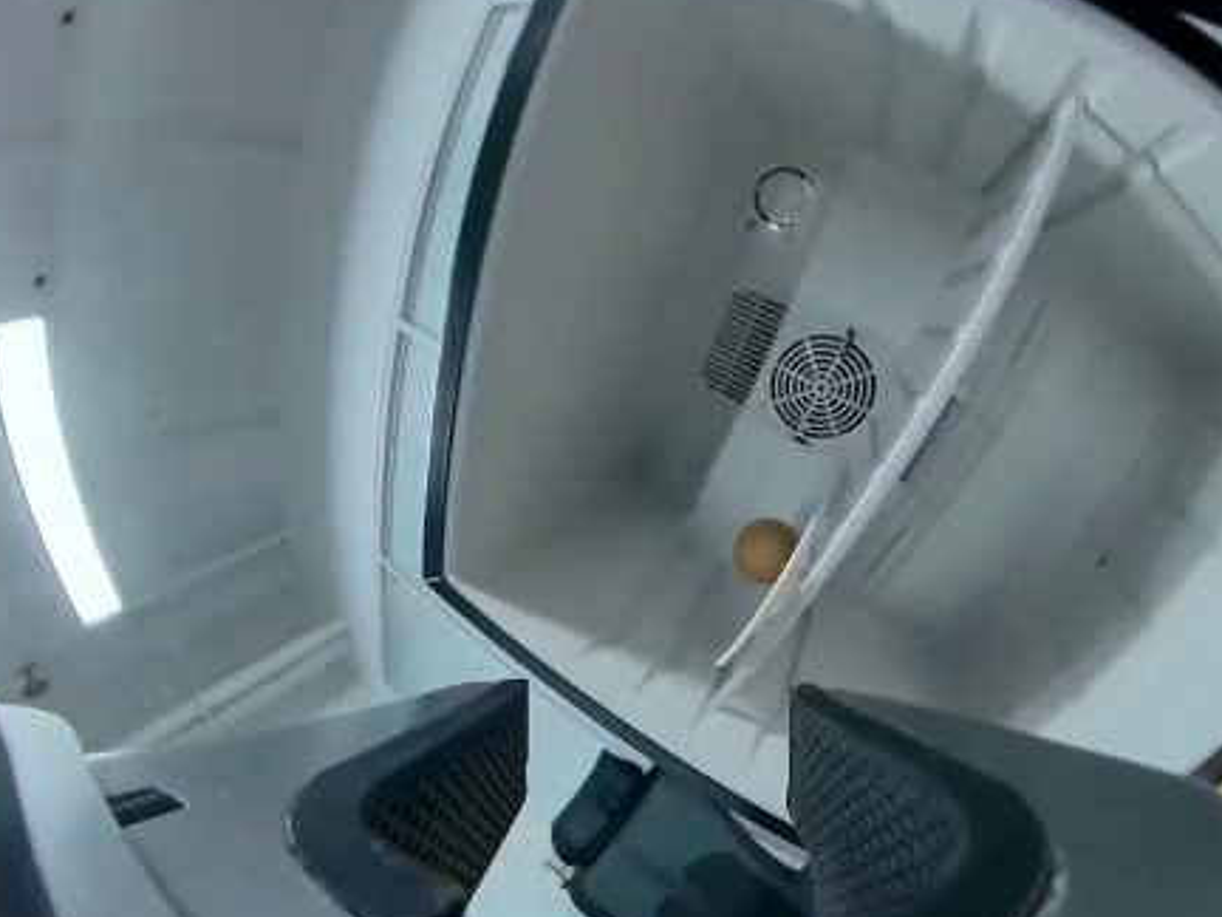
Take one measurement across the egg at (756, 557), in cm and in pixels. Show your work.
Actual span ≈ 4.6 cm
Edge pixels: (742, 579), (781, 520)
Span in pixels = √((781 − 742)² + (579 − 520)²) = 71 px
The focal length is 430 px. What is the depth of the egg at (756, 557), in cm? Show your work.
Distance from the camera = focal length × actual span / span in pixels = 430 × 4.6 / 71 = 27.9 cm
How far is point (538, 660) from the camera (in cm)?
25.7
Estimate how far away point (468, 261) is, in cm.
18.2
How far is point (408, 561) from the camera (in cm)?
171.2
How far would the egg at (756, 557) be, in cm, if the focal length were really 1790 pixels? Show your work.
Distance from the camera = focal length × actual span / span in pixels = 1790 × 4.6 / 71 = 116.0 cm
